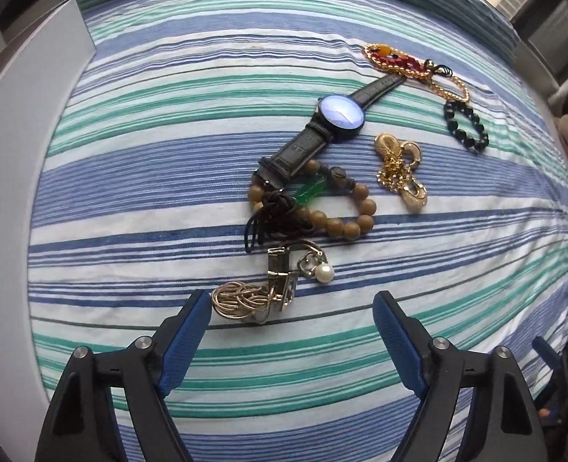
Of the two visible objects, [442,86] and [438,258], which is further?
[442,86]

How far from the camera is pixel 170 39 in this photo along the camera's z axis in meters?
0.176

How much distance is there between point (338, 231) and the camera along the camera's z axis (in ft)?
0.471

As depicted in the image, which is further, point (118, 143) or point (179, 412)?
point (118, 143)

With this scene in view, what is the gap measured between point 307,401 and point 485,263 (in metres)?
0.192

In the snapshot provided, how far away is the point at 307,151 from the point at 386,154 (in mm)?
64

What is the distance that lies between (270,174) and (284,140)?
3.9 centimetres

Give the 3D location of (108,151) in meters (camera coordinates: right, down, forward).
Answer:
(-0.136, -0.060, 0.142)

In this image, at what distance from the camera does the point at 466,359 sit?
0.056m

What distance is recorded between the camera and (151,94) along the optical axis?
15.8cm

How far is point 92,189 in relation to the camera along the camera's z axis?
134 millimetres

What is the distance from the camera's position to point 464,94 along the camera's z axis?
0.725 ft

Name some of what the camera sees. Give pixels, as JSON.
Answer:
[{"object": "tangled gold chain", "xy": [240, 299]}]

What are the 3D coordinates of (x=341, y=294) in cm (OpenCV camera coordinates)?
(3.5, 3.9, 14.2)

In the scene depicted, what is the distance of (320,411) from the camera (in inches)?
4.80

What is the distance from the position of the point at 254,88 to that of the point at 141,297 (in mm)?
174

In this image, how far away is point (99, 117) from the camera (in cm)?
14.7

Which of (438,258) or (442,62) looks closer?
(438,258)
